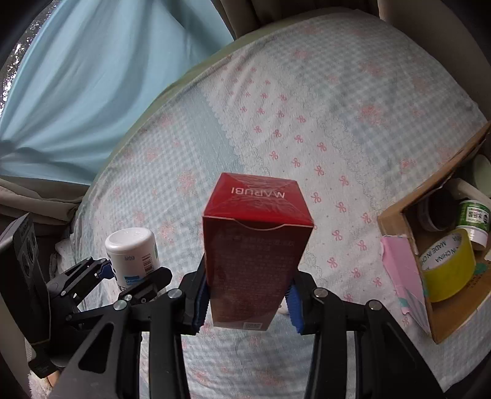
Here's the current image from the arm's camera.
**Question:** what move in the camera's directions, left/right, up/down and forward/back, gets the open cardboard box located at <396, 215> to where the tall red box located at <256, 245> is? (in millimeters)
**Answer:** 137 mm left, 9 mm down, 62 mm back

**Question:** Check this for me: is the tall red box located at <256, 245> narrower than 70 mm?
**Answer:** yep

